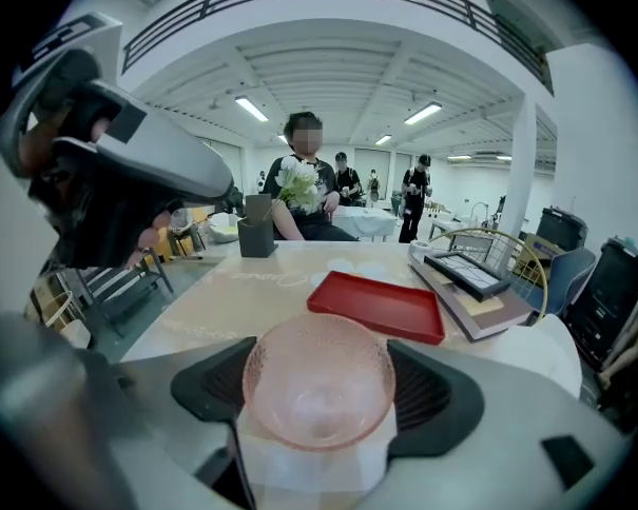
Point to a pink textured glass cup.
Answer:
(317, 391)

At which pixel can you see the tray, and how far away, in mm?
(379, 301), 238 mm

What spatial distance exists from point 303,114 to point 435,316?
1.035 meters

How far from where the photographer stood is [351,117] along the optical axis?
3054 mm

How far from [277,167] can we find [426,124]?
14.676ft

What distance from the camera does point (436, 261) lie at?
10.91 inches

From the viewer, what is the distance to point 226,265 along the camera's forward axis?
371mm

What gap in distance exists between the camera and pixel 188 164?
0.059 meters

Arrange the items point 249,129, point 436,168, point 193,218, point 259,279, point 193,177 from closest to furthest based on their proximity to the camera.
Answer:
1. point 193,177
2. point 259,279
3. point 193,218
4. point 249,129
5. point 436,168

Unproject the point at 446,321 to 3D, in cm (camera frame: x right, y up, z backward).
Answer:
(19.3, -10.1, -19.0)

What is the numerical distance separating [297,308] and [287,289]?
5.5cm

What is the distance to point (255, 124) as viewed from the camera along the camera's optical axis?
3.304 meters

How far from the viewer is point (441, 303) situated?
22.5 centimetres

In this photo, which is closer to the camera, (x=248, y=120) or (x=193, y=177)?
(x=193, y=177)

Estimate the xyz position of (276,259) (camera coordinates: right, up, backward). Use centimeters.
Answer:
(-10.7, -1.2, -39.7)

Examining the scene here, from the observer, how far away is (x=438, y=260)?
0.927 feet

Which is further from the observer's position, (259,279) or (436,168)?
(436,168)

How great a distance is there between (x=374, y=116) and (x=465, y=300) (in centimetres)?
436.7

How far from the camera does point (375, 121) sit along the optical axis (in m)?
3.134
